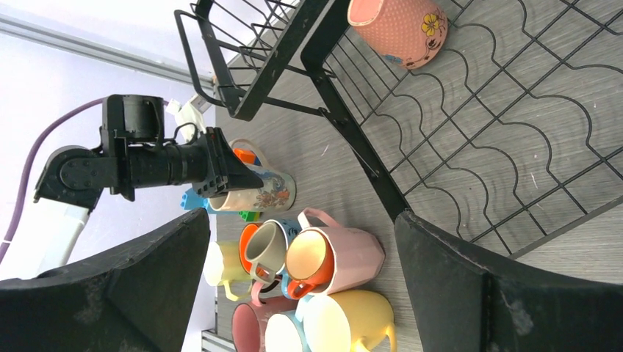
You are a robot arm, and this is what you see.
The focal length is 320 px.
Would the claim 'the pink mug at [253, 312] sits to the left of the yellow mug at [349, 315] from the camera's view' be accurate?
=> yes
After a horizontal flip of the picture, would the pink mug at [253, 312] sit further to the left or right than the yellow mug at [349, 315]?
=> right
